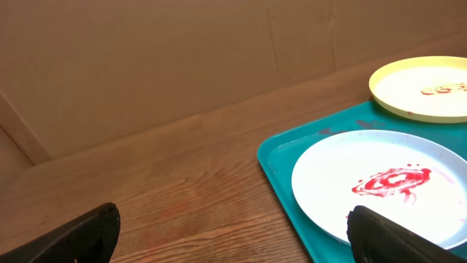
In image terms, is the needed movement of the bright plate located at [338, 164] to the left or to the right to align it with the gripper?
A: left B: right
A
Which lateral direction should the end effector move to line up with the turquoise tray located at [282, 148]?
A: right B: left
A
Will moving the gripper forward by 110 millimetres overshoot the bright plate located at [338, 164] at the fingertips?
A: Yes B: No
B
